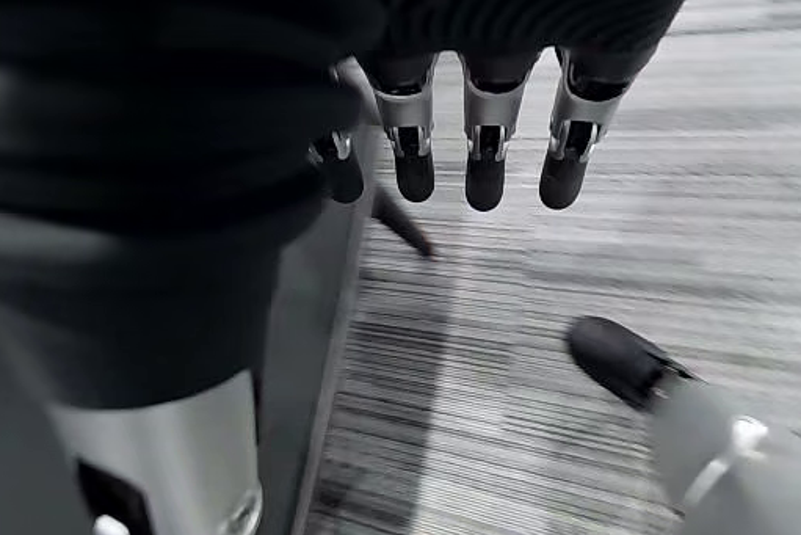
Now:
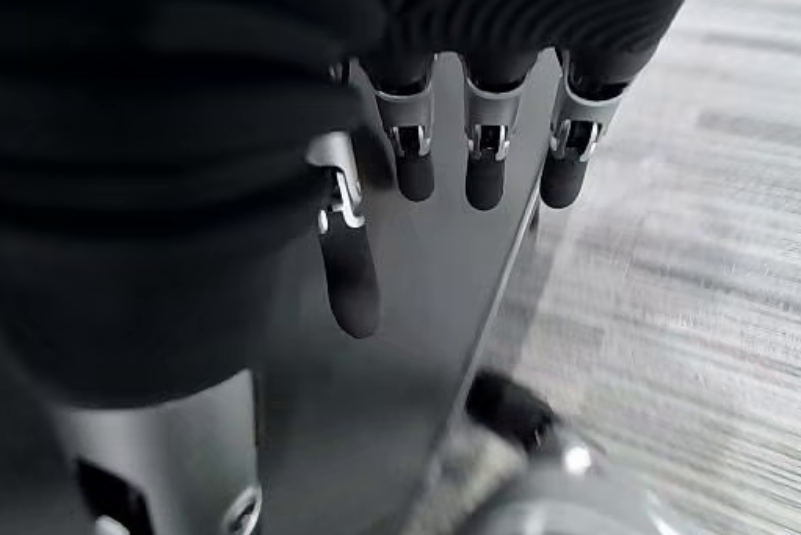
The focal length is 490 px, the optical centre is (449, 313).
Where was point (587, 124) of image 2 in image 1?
on the gripper
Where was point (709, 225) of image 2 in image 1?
[589, 225]
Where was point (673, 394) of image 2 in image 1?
[581, 398]
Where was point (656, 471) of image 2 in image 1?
[576, 479]
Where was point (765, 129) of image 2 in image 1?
[627, 122]
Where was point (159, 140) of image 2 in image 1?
on the gripper
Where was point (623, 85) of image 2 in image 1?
on the gripper
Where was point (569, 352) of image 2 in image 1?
[479, 375]
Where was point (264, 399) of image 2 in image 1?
on the gripper
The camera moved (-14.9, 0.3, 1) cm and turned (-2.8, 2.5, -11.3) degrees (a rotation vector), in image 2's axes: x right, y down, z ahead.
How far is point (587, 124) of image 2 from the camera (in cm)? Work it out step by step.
Same point in image 1: it moves with the camera, so can't triangulate
Depth ≈ 13.8 cm
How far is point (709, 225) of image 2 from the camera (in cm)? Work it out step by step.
Same point in image 1: (589, 225)
Lens distortion: small
Without the rotation = (589, 225) rotated by (2.8, -2.5, 11.3) degrees = (584, 229)
Parallax in x = 584 - 709 = -125 px
Pixels from centre = 584 - 449 = 135 px
Depth = (focal length × move right - pixels from centre × move ahead) / parallax = (490 × (-14.9) - 135 × 1) / (-125) = (-7301 - 135) / (-125) = -7436 / (-125) = 59.5 cm
